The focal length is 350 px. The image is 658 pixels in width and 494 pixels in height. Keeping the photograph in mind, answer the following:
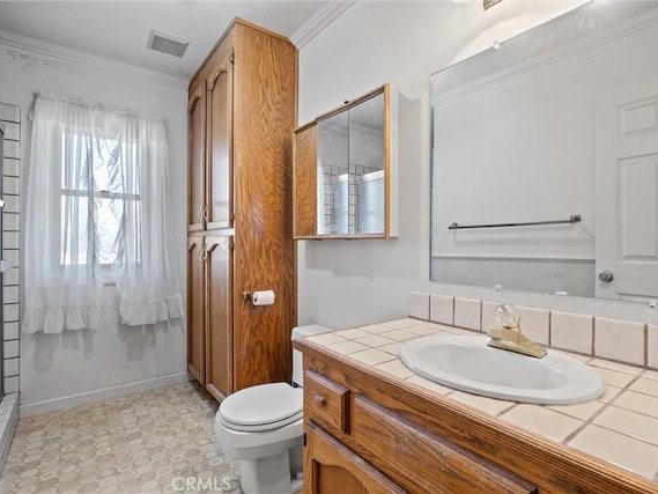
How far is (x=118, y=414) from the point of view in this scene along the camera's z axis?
236 cm

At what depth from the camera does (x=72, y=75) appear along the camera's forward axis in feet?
8.19

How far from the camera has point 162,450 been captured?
6.34ft

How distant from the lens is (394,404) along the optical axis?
0.77m

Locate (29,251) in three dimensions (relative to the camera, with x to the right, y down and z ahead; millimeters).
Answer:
(-1870, 29, 2280)

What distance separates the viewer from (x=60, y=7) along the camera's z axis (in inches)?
79.4

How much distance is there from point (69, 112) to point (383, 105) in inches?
85.8

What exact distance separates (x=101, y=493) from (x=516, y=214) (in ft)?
6.88

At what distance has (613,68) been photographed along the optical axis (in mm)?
886

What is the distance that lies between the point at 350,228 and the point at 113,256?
1.82m

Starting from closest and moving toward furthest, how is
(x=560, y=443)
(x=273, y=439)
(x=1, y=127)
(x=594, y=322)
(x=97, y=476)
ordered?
(x=560, y=443) < (x=594, y=322) < (x=273, y=439) < (x=97, y=476) < (x=1, y=127)

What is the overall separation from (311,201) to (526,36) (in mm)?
1187

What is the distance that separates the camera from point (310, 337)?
1.12 m

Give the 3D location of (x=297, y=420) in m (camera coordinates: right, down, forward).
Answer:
(-0.13, 0.74, 1.50)

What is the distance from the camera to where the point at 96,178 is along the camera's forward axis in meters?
2.47

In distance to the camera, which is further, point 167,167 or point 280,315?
point 167,167

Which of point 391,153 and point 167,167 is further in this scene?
point 167,167

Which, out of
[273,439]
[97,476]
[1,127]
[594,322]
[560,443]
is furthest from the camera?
[1,127]

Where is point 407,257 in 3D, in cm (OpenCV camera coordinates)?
(34, 4, 147)

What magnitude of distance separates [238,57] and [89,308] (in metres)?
1.92

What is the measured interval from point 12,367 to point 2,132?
1472 millimetres

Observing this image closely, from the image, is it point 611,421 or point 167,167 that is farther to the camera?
point 167,167

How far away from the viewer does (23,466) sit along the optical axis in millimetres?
1829
